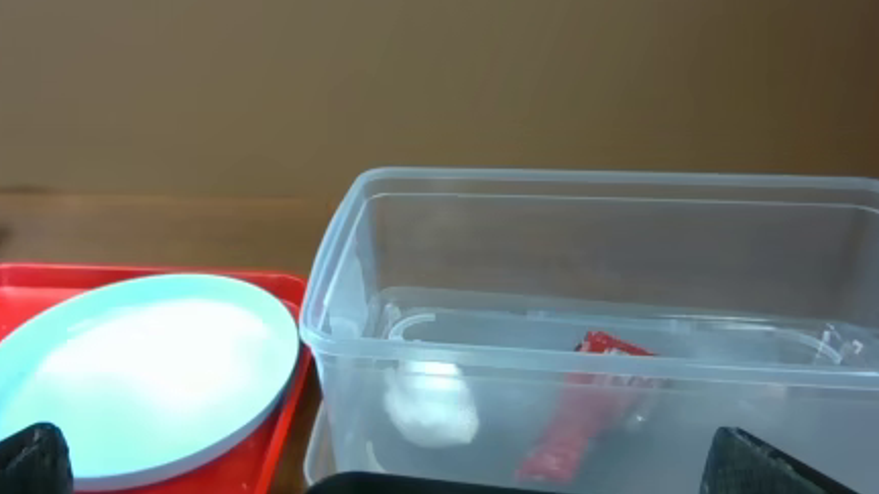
**Question:** Tell me how far the end effector's fingertips are from the plate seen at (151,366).
**Answer:** Approximately 0.341 m

**Question:** What is the remaining forward travel for the fingers to reach the red wrapper?
**Answer:** Approximately 0.134 m

**Question:** How far do the fingertips need to slide left or right to match up with the red wrapper?
**Answer:** Right: 0.081 m

